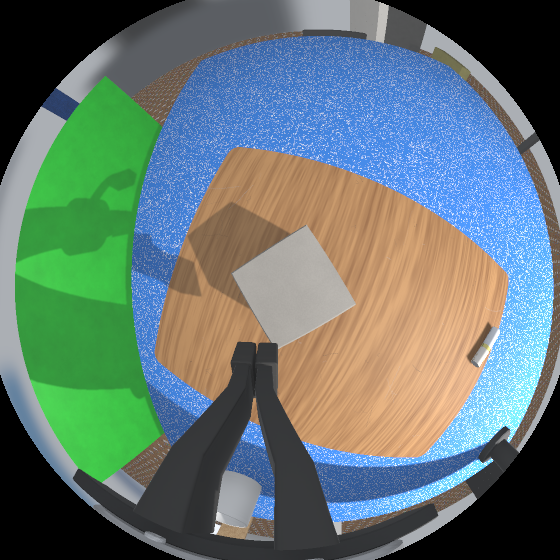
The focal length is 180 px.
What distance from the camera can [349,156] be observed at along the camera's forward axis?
5.71 inches

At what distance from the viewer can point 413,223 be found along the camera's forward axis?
13.3 cm

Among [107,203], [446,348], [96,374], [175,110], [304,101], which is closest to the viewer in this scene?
[446,348]

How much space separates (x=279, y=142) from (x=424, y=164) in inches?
6.44

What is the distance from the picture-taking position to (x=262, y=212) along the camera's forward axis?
0.158 meters

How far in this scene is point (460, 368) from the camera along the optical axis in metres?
0.115

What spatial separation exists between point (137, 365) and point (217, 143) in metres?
0.613

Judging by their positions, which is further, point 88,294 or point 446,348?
point 88,294

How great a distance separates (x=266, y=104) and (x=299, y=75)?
0.103 m

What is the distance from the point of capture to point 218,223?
16.5cm

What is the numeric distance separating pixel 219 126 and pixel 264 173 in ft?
0.390

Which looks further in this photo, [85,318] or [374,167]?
[85,318]

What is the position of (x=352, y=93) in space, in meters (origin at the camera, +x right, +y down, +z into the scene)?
(0.100, -0.256, 0.144)

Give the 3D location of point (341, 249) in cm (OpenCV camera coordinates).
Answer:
(5.1, -2.5, 14.5)

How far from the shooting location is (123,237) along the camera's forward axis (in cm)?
39.9

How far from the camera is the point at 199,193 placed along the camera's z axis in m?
0.172

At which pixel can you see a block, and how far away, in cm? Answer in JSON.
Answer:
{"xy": [293, 287], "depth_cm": 9.9}

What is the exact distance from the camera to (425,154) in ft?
0.421
